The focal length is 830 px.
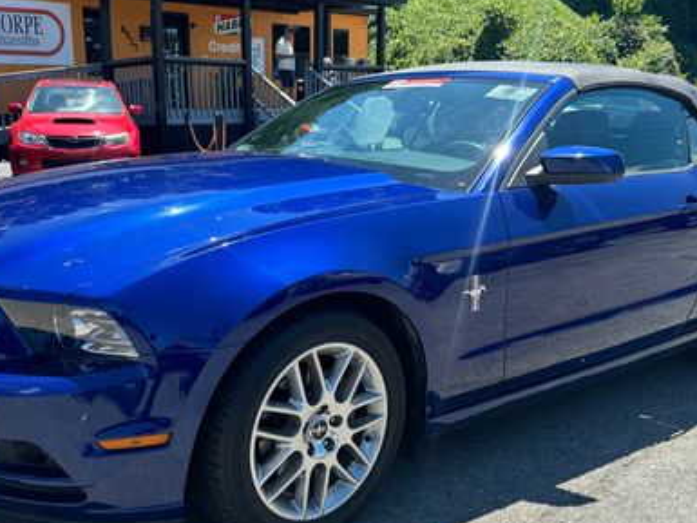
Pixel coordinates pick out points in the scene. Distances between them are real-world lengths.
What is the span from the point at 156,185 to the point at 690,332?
2.64m

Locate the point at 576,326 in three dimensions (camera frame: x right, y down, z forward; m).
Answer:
(0.89, 0.26, 3.31)

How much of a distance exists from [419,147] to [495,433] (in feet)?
4.13

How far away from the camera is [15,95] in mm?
17365

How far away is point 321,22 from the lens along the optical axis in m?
20.4

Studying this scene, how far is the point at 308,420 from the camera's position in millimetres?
2531

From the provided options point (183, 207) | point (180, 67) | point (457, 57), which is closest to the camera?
point (183, 207)

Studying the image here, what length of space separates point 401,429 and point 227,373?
742 millimetres

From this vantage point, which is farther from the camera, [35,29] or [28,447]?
[35,29]

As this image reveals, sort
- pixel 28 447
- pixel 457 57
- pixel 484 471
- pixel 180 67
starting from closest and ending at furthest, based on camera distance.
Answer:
pixel 28 447 < pixel 484 471 < pixel 180 67 < pixel 457 57

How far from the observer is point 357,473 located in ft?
8.89

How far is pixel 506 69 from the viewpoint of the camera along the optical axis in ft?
12.1

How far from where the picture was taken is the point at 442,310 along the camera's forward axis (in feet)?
9.19

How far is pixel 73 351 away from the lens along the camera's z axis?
2194 mm

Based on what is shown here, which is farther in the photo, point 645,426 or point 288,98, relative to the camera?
point 288,98

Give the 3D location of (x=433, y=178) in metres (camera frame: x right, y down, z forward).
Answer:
(0.31, -0.31, 3.12)

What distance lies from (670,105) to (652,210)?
764mm

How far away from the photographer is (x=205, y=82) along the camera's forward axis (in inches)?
733

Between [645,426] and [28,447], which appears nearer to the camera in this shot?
[28,447]

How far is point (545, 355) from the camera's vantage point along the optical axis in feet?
10.6

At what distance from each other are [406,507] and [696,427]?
1583 mm

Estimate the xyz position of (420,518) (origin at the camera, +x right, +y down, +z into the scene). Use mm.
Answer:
(246, 879, 2839)

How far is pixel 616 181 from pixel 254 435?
196 cm
